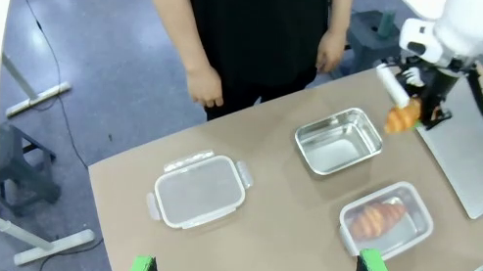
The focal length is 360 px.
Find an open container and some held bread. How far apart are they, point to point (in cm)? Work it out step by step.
Open container: at (338, 140), depth ≈ 84.1 cm
Held bread: at (400, 115), depth ≈ 61.2 cm
Gap in the image plane ≈ 7.3 cm
Depth gap = 84.1 − 61.2 = 22.9 cm
Distance = √(gap in the image plane² + depth gap²) = √(7.3² + 22.9²) = 24.0 cm
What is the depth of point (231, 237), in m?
0.736
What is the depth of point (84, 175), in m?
1.760
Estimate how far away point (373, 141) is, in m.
0.805
